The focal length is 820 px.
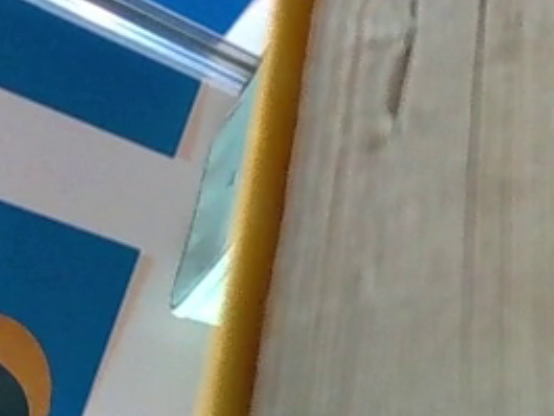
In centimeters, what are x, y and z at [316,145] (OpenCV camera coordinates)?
(0.3, -0.5, 6.7)

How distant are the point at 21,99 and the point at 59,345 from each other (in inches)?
9.96

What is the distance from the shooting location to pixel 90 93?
92.1 centimetres

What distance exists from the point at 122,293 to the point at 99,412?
0.122 metres

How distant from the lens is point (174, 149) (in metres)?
0.939

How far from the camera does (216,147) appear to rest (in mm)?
929

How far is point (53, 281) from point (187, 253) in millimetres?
132

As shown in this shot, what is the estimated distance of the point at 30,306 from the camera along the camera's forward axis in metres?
0.851

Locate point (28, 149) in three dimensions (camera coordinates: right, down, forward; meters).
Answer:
(-0.245, -0.057, 0.885)

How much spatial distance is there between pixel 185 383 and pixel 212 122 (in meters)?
0.293

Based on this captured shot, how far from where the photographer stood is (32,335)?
2.774ft

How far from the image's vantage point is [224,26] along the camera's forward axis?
91.3 cm

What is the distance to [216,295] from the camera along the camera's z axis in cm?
74.9

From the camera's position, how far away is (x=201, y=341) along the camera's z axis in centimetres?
89.5

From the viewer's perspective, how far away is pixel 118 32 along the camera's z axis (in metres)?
0.930

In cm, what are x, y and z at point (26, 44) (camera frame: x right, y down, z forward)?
(-25.2, -16.6, 90.8)
